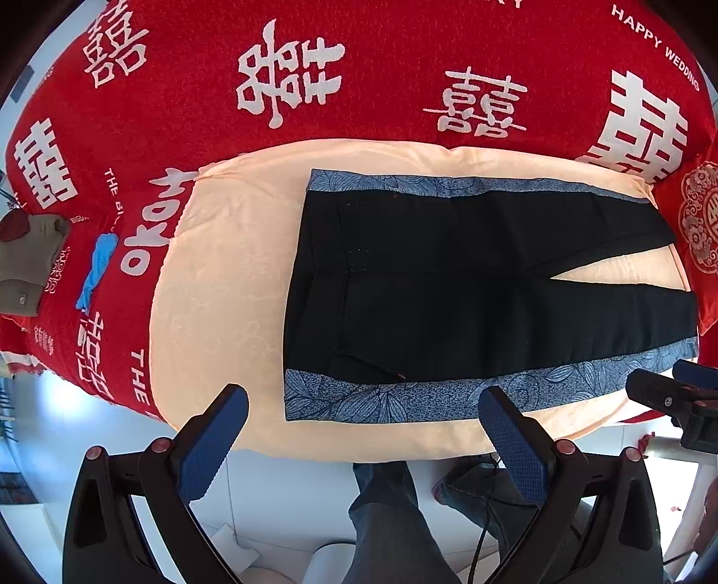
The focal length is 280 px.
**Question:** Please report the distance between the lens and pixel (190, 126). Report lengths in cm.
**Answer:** 33.3 centimetres.

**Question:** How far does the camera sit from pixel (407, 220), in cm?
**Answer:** 33.0 centimetres.

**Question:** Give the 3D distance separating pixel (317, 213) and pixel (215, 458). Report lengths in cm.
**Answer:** 30.7 centimetres.

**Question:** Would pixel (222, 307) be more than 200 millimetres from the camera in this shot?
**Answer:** Yes.

